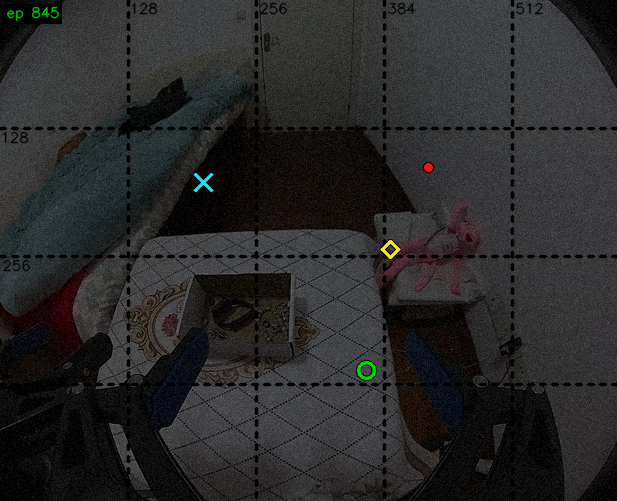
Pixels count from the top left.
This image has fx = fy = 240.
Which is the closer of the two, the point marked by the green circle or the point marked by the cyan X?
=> The point marked by the green circle.
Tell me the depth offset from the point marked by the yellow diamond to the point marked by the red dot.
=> 127 millimeters.
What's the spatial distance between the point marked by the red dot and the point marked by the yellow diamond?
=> 500 millimeters.
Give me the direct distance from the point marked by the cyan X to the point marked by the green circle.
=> 1585 millimeters.
